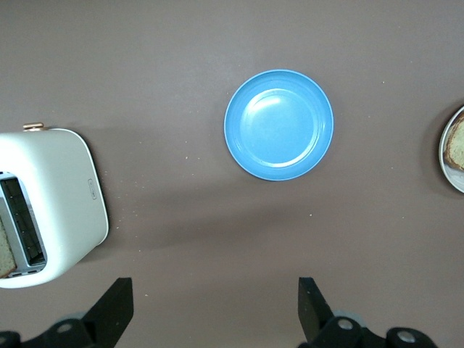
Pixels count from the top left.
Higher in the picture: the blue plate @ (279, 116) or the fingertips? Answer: The blue plate @ (279, 116)
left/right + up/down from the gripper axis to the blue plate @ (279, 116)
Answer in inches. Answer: Right: 3.6 in, then up: 5.6 in
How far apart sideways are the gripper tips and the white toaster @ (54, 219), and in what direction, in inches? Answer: Left: 9.5 in
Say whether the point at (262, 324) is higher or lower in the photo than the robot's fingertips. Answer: Lower
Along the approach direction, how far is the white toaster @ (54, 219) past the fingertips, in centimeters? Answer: 22.4 cm
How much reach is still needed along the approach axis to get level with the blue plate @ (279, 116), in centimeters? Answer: 36.6 cm
